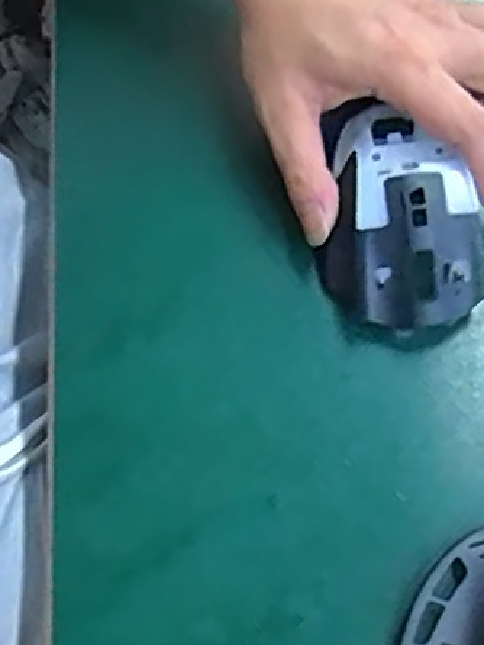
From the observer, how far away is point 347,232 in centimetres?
37.5

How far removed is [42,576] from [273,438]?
13.4 cm

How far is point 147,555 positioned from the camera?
1.171 ft

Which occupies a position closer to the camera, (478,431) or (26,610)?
(478,431)

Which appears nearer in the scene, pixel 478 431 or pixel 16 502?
pixel 478 431

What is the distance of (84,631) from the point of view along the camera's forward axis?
0.350m

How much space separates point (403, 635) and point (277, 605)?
0.167 feet

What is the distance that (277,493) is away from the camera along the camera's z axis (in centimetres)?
36.2

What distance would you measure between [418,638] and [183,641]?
0.303 feet

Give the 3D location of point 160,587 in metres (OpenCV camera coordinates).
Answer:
(-0.032, 0.107, 0.353)

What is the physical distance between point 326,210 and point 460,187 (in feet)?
0.192

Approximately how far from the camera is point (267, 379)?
1.249ft

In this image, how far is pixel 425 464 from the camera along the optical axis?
36.2 cm

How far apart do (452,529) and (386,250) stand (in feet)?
0.395

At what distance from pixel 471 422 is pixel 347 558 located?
0.080 meters

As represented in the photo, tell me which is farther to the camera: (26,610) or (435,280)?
(26,610)

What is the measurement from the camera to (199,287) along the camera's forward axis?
401mm

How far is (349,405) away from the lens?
1.231 feet

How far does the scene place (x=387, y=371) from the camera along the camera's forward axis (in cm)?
38.0

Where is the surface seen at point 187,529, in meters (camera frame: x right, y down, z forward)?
(-0.022, 0.085, 0.359)

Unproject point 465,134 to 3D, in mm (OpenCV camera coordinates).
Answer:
(95, -80, 361)
